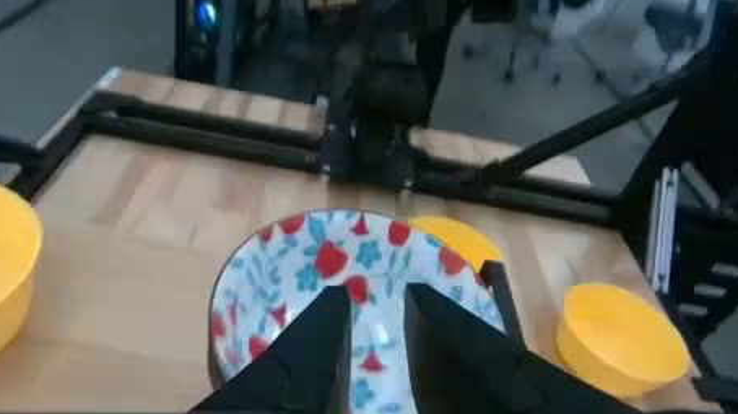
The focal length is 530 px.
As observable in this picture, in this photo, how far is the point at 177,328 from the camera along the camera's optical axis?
283 millimetres

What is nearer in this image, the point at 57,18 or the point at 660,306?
the point at 660,306

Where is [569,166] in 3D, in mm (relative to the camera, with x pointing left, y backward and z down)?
(-309, -840, -63)

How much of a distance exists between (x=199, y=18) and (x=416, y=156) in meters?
2.189

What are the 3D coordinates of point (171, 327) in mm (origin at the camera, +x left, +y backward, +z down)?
(109, -282, 66)

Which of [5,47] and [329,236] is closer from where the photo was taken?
[329,236]

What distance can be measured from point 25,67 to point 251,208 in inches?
89.71

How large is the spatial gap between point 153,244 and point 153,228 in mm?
217

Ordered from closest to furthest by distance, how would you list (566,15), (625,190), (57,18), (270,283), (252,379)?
(252,379), (270,283), (625,190), (57,18), (566,15)

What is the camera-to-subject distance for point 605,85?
3610 mm

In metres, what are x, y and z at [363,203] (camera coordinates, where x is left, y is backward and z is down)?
(0.009, -0.653, -0.004)

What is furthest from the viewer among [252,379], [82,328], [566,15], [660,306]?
[566,15]

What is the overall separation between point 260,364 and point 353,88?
0.569m

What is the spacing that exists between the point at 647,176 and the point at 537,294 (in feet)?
0.772

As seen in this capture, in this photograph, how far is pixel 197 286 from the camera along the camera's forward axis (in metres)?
0.311

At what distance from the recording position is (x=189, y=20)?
2528mm

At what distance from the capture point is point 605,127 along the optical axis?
652 millimetres

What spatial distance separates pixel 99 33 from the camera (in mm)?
2701

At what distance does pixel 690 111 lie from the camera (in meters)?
0.636

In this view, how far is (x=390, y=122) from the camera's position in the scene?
64.7 cm

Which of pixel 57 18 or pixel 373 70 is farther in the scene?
pixel 57 18

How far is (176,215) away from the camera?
55.5 centimetres

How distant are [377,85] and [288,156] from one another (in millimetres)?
155
